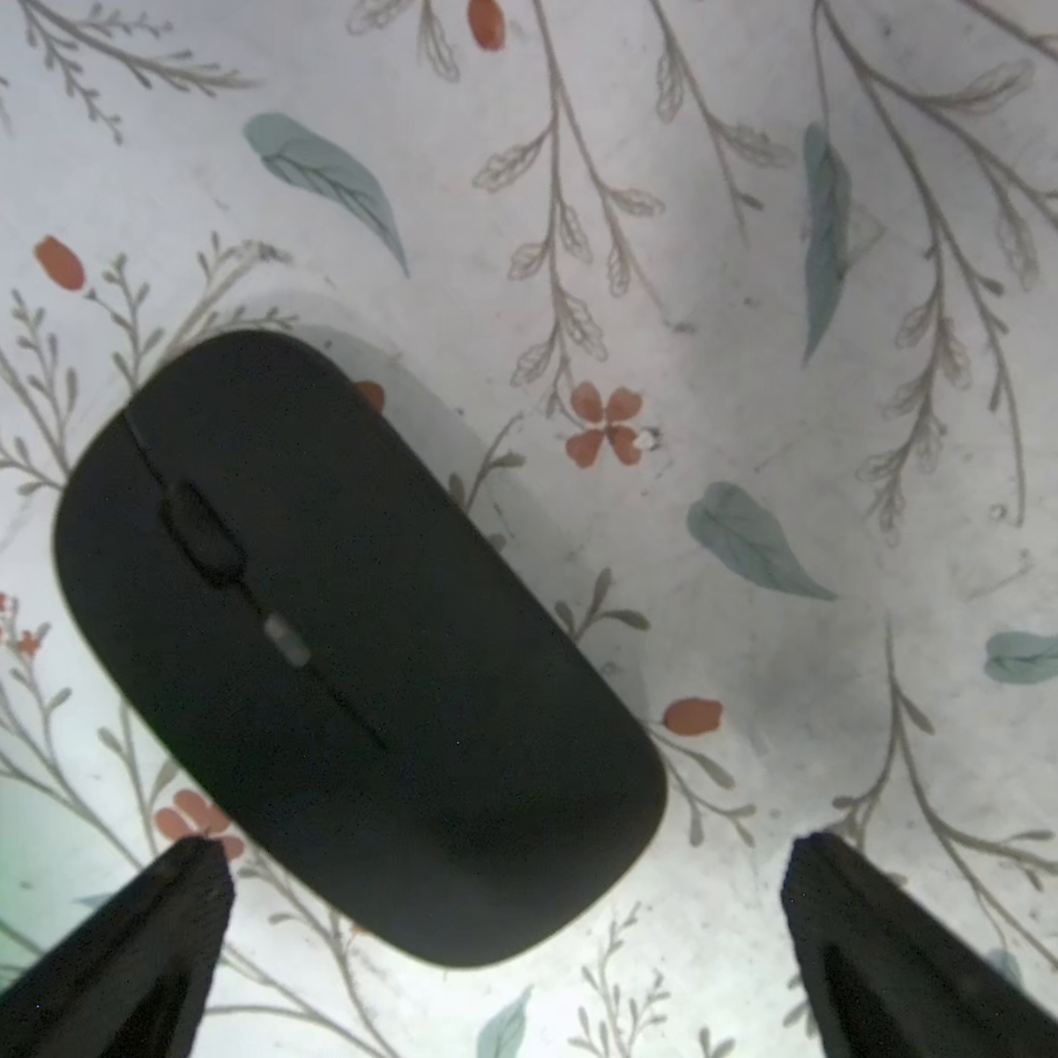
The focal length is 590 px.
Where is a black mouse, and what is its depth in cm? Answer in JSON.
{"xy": [309, 622], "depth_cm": 8.6}
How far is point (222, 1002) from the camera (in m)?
0.120
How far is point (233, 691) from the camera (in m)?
0.087
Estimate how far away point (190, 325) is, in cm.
9.9
